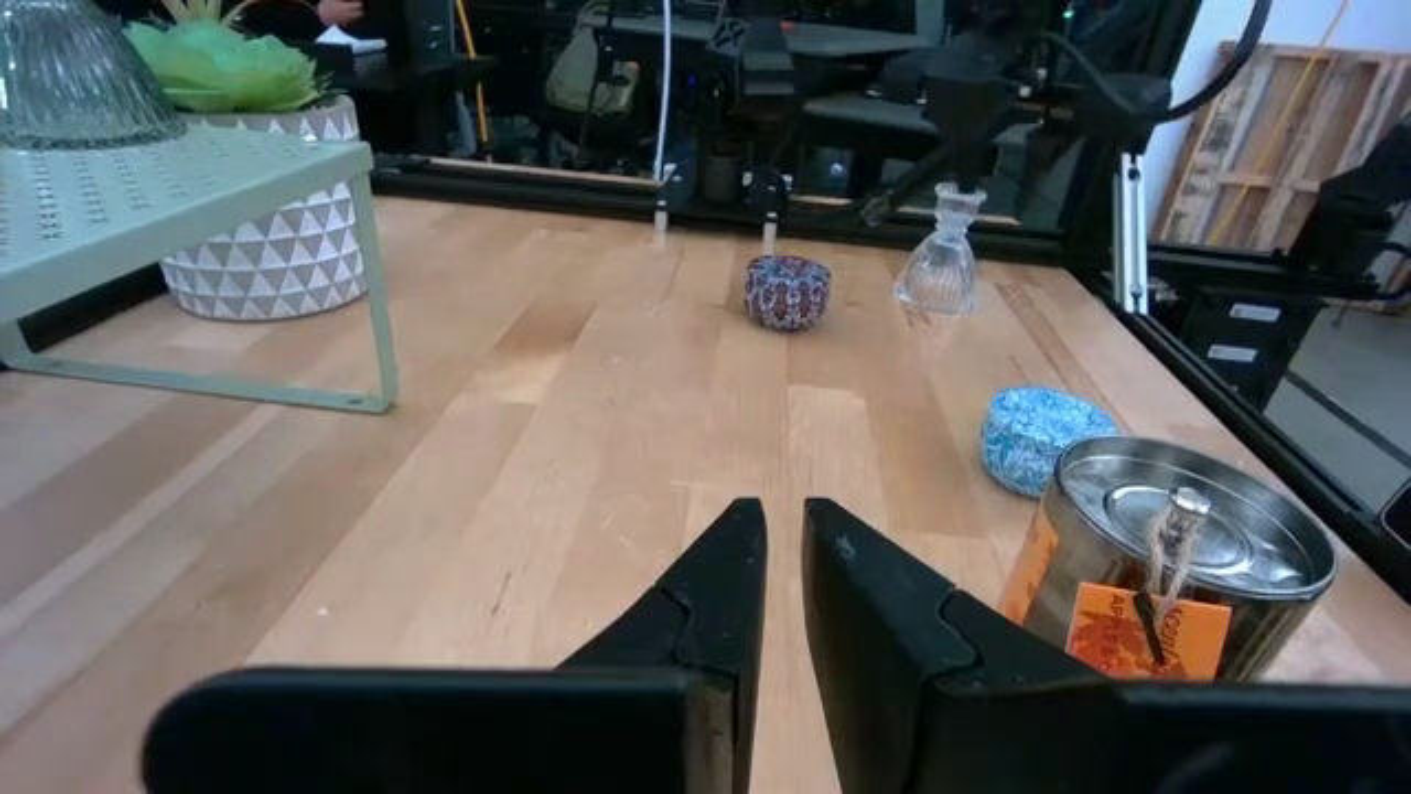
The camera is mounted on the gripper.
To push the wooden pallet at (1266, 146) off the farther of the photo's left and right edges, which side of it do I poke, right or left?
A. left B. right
B
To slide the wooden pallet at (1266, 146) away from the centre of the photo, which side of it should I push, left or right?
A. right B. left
B
